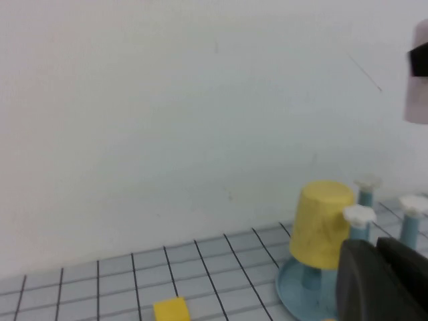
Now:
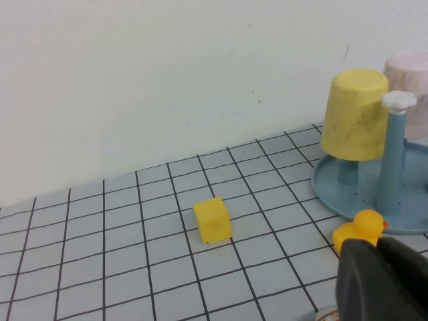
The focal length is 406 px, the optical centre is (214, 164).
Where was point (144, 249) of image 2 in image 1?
out of view
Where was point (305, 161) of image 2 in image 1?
[272, 262]
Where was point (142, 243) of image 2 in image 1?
out of view
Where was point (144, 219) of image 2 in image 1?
[100, 316]
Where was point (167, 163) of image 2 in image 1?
[132, 254]
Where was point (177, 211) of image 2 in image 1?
[136, 309]
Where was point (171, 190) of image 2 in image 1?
[133, 284]
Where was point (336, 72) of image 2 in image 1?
[303, 176]
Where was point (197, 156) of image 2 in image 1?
[164, 248]
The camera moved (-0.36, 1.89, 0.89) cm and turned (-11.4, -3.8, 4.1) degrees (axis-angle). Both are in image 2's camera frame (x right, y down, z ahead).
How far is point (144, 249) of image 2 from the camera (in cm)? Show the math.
Same point in image 1: out of view, so can't triangulate
Depth by eye ≈ 47.7 cm
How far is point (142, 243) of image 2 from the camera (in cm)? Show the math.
Same point in image 1: out of view, so can't triangulate
Depth by eye ≈ 48.7 cm
